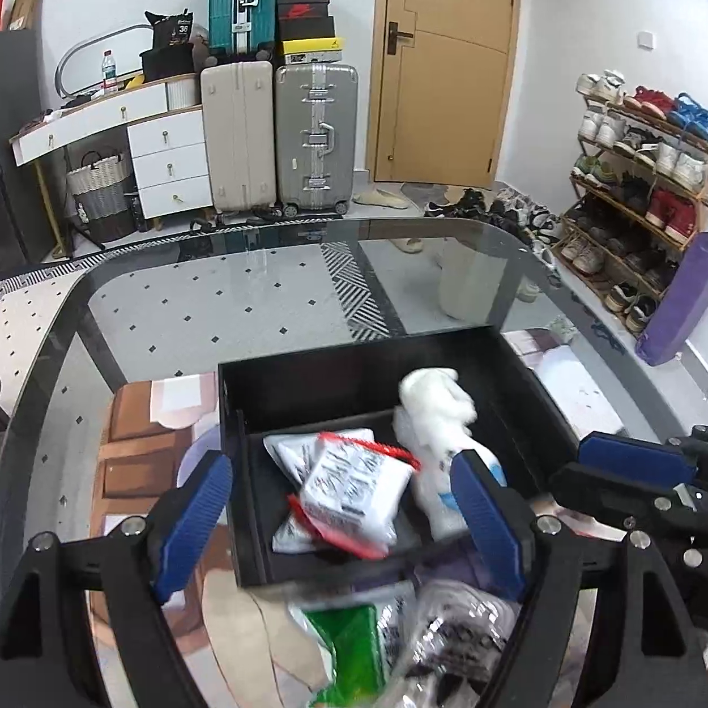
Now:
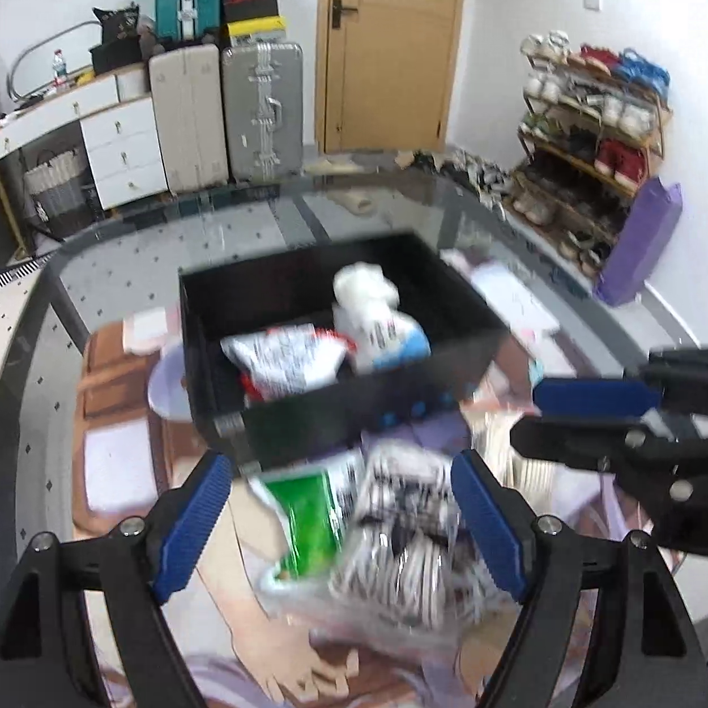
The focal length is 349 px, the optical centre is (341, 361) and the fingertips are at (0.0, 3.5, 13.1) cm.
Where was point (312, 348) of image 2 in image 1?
[372, 471]
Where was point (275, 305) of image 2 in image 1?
[329, 400]
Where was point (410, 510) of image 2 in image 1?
[458, 657]
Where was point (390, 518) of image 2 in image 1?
[438, 669]
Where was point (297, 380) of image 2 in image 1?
[354, 515]
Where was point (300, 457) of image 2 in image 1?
[346, 584]
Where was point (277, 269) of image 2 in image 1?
[333, 361]
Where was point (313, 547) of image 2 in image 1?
[352, 678]
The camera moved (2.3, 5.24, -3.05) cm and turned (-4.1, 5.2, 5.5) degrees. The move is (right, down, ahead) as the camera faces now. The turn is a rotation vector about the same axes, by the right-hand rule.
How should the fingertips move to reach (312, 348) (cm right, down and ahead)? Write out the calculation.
Same point in image 1: (372, 471)
Lens distortion: small
With the camera's turn undone = (372, 471) rotated by (4.1, -5.2, -5.5) degrees = (349, 442)
Disparity in y = 442 - 348 = 94 px
Pixels from centre = 442 - 361 = 81 px
Depth = (focal length * move down - pixels from centre * move ahead) / disparity = (349 * 5.24 - 81 * (-3.05)) / 94 = (1828.76 - (-247.05)) / 94 = 2075.81 / 94 = 22.1 cm
Right of the camera = (x - centre x) * depth / focal length = (312 - 341) * 22.1 / 349 = -1.8 cm
Down from the camera = (y - centre y) * depth / focal length = (348 - 361) * 22.1 / 349 = -0.8 cm
From the fingertips = (right, down, depth) - fingertips = (-1.8, -0.8, 22.1) - (0.0, 3.5, 13.1) = (-1.8, -4.3, 9.0) cm
Between the fingers? no
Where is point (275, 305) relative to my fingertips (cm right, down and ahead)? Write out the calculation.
Same point in image 1: (329, 400)
Lens distortion: small
With the camera's turn undone = (329, 400) rotated by (4.1, -5.2, -5.5) degrees = (300, 378)
Disparity in y = 378 - 305 = 73 px
Pixels from centre = 378 - 361 = 17 px
Depth = (focal length * move down - pixels from centre * move ahead) / disparity = (349 * 5.24 - 17 * (-3.05)) / 73 = (1828.76 - (-51.85)) / 73 = 1880.61 / 73 = 25.8 cm
Right of the camera = (x - centre x) * depth / focal length = (275 - 341) * 25.8 / 349 = -4.9 cm
Down from the camera = (y - centre y) * depth / focal length = (305 - 361) * 25.8 / 349 = -4.1 cm
From the fingertips = (right, down, depth) - fingertips = (-4.9, -4.1, 25.8) - (0.0, 3.5, 13.1) = (-4.9, -7.6, 12.7) cm
Between the fingers? no
